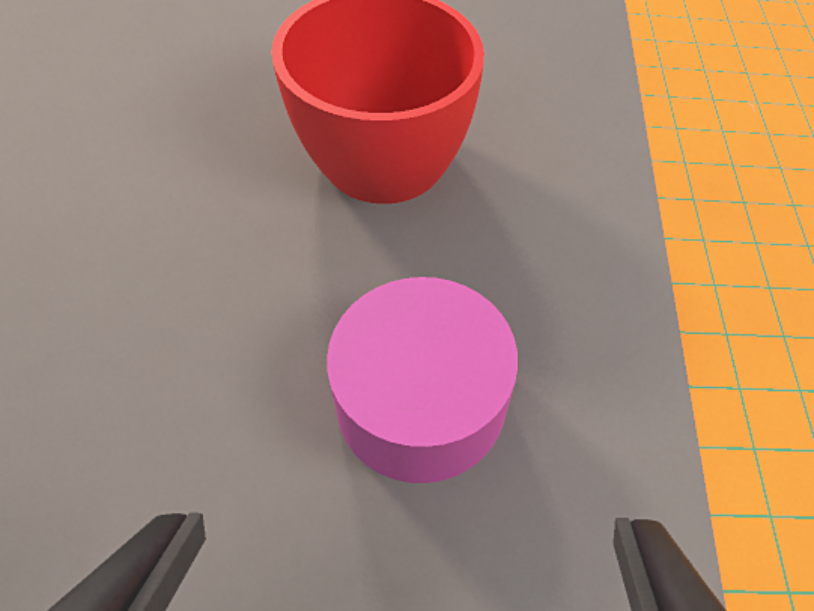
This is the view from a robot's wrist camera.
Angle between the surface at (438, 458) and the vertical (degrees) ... 0
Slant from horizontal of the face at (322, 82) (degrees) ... 77
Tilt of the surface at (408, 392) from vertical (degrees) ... 90
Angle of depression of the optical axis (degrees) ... 58
